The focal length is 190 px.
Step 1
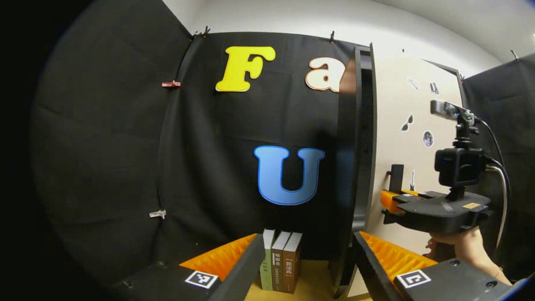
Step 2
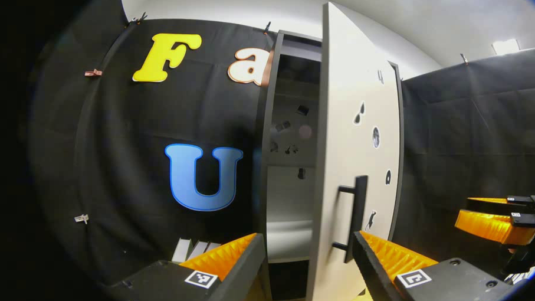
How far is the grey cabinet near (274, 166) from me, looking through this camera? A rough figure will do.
69 cm
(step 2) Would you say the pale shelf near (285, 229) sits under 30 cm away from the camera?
Nope
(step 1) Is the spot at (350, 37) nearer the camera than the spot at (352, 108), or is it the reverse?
The spot at (352, 108)
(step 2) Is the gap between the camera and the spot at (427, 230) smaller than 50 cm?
Nope
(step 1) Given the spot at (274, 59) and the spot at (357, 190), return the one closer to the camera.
The spot at (357, 190)
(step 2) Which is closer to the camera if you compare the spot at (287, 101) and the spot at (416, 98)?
The spot at (287, 101)
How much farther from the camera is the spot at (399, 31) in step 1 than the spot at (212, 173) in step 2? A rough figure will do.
16 cm
